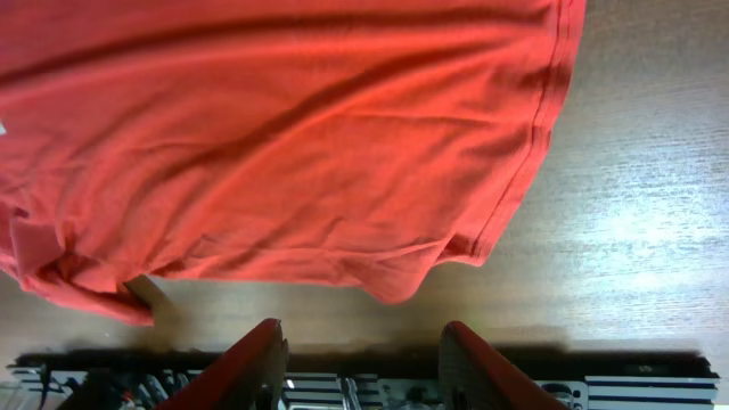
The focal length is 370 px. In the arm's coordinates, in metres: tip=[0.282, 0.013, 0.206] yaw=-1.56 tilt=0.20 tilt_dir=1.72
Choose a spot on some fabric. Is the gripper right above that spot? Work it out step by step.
Fabric: pixel (297, 141)
Going straight down, the gripper lands at: (418, 130)
Error right in the image: about -0.099 m
Error up in the image: about -0.016 m
Image right, in the arm's axes = (cos(yaw), sin(yaw)) = (cos(-1.56), sin(-1.56)) = (0.011, -1.000)
Image up, in the arm's axes = (-sin(yaw), cos(yaw)) = (1.000, 0.011)
Move = error right * image right + error up * image up = -0.099 * (0.011, -1.000) + (-0.016) * (1.000, 0.011) = (-0.017, 0.099) m
New position = tip + move = (0.282, 0.013) + (-0.017, 0.099) = (0.265, 0.112) m
Distance to move = sqrt((-0.017)^2 + 0.099^2) = 0.100 m
Lined up (within 0.02 m)? 0.100 >= 0.02, so no
